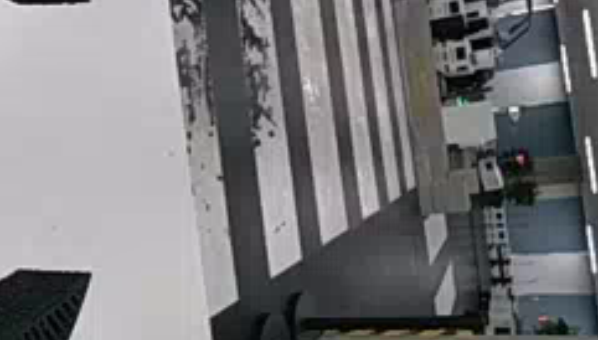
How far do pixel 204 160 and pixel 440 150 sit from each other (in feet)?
19.119

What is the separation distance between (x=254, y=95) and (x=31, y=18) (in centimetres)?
216.0

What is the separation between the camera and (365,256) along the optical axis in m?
4.091

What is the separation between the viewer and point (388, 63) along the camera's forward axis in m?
5.605

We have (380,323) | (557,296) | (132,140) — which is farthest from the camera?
(557,296)

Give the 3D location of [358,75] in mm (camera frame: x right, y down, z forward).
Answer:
(487, -786, 4451)

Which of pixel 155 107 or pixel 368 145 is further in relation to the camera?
pixel 368 145

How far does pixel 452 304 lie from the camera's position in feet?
26.072

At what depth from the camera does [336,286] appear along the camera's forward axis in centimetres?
338.9

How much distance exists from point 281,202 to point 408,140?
3754 millimetres

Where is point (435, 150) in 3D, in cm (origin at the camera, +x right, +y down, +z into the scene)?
(177.5, -26.9, 712.7)

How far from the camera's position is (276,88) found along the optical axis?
2.834m

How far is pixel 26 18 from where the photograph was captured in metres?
0.434

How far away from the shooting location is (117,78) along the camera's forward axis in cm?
53.4

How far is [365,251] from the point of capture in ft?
13.478

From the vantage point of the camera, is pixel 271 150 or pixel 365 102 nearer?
pixel 271 150

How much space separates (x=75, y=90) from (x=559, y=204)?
14513 millimetres

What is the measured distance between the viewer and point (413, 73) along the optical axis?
6783mm

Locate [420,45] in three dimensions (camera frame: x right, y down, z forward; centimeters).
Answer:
(163.0, -168.0, 723.5)

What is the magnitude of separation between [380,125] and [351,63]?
0.938 m

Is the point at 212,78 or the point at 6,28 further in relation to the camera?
the point at 212,78

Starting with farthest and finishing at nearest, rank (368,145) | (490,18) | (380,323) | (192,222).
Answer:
1. (490,18)
2. (368,145)
3. (380,323)
4. (192,222)

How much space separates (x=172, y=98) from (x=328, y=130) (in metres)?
2.967
